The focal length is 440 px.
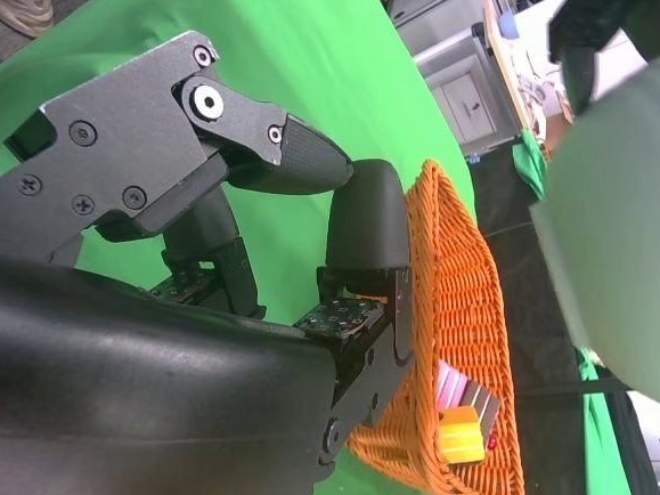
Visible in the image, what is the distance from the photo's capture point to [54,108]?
8.2 cm

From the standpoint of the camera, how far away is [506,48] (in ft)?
6.482

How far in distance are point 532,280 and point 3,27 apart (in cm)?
124.1

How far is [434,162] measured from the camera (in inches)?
16.32

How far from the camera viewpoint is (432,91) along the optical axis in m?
2.190

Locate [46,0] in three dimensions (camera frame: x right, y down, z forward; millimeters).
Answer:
(-583, -507, 920)

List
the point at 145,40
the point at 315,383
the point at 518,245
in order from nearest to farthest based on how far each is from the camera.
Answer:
the point at 315,383 → the point at 145,40 → the point at 518,245

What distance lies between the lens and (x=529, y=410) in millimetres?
816

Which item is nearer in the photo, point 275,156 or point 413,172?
point 275,156

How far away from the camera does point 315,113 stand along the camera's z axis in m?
0.431

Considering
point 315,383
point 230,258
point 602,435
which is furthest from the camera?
point 602,435

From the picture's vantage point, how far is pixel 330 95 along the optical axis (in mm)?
469

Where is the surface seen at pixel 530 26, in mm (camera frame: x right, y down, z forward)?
(965, -1062, 2107)

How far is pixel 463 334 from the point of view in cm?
46.2

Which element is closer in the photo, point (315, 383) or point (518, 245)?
point (315, 383)

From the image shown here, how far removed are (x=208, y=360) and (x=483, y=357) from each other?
41.3cm

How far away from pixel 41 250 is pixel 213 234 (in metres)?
0.086

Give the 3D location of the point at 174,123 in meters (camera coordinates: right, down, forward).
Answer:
(-0.034, -0.027, 0.098)

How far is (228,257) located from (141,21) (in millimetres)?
204

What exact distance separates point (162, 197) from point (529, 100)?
2.275 meters

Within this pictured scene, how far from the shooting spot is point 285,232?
334 mm

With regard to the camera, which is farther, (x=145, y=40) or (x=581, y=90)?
(x=145, y=40)

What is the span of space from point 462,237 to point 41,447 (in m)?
0.456
